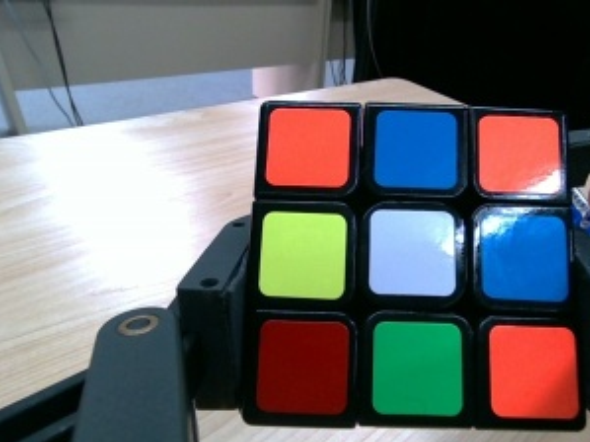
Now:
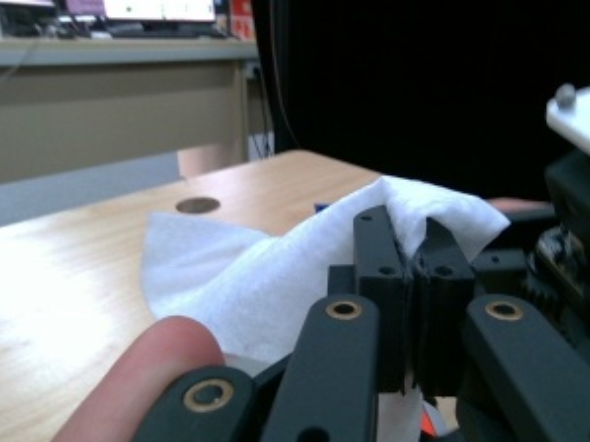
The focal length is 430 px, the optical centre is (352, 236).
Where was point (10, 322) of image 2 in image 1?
[148, 206]
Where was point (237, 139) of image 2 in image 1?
[315, 62]
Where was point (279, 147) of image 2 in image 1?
[358, 75]
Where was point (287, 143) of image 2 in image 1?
[368, 70]
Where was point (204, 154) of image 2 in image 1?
[279, 75]
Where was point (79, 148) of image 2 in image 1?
[166, 55]
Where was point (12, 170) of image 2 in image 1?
[105, 70]
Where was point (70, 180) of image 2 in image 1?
[154, 86]
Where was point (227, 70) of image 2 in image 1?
out of view
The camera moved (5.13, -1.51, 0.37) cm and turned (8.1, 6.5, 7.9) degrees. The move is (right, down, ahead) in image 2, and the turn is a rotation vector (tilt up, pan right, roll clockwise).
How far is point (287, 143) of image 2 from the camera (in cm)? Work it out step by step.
Same point in image 1: (368, 70)
Lens distortion: small
Without the rotation = (368, 70) rotated by (-8.1, -6.5, -7.9) degrees = (302, 139)
Shift in x = 302 − 287 = 15 px
Pixels from centre = 302 − 352 = -50 px
Depth = (focal length × move right − pixels from centre × move ahead) / shift = (430 × 5.13 − (-50) × 0.37) / 15 = (2205.9 − (-18.5)) / 15 = 2224.4 / 15 = 148.3 cm
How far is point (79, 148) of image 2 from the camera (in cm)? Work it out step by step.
Same point in image 1: (166, 55)
Lens distortion: small
Without the rotation = (166, 55) rotated by (-8.1, -6.5, -7.9) degrees = (95, 145)
Shift in x = 95 − 79 = 16 px
Pixels from centre = 95 − 352 = -257 px
Depth = (focal length × move right − pixels from centre × move ahead) / shift = (430 × 5.13 − (-257) × 0.37) / 16 = (2205.9 − (-95.09)) / 16 = 2300.99 / 16 = 143.8 cm
